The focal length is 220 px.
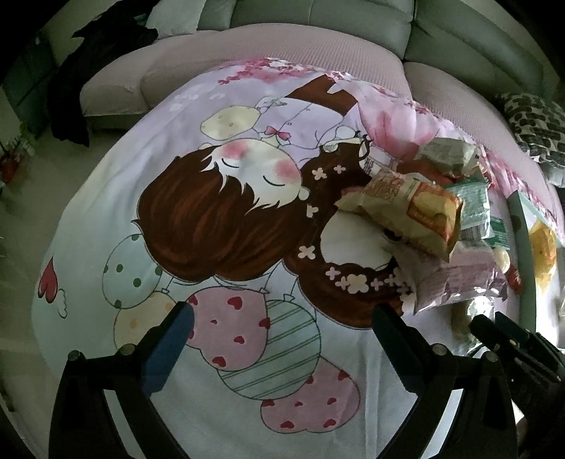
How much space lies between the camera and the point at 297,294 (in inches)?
5.79

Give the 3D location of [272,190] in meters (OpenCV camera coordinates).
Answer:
(-0.007, -0.045, 0.179)

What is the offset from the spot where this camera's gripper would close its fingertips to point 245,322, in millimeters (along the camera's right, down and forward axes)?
(-24, 19, 8)

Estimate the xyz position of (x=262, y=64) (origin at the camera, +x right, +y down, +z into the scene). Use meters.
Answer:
(-0.034, -0.320, 0.289)

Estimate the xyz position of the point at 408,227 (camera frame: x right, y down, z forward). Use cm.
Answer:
(8.8, -1.1, 13.2)

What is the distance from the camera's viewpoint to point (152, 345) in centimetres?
6.9

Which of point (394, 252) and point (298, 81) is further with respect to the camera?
point (298, 81)

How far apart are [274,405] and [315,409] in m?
0.028

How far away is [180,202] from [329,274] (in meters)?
0.134

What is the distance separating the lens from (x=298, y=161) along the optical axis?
192 millimetres

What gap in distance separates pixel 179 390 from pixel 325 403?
0.102 metres

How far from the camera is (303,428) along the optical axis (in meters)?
0.109

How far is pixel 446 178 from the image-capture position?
0.560 ft

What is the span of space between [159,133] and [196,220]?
14.4 centimetres

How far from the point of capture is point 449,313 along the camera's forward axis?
142 mm

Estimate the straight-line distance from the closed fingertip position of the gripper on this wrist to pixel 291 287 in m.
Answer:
0.020

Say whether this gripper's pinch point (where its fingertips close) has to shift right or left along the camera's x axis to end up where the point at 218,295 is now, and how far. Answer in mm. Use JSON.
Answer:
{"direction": "left", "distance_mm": 43}

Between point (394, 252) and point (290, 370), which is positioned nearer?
point (290, 370)

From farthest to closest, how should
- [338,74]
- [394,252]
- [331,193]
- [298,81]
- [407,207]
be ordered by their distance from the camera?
1. [338,74]
2. [298,81]
3. [331,193]
4. [394,252]
5. [407,207]

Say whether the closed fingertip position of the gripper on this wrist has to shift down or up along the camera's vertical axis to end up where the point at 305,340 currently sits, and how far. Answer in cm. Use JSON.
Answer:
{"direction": "down", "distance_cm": 3.0}

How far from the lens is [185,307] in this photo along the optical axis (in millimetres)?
100

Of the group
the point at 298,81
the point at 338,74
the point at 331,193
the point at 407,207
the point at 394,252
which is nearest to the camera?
the point at 407,207

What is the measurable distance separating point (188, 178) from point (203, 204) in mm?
35

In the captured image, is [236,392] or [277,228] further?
[277,228]

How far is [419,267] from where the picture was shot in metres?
0.129

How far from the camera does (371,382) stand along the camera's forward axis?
12.3 centimetres

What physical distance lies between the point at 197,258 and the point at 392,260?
153 millimetres
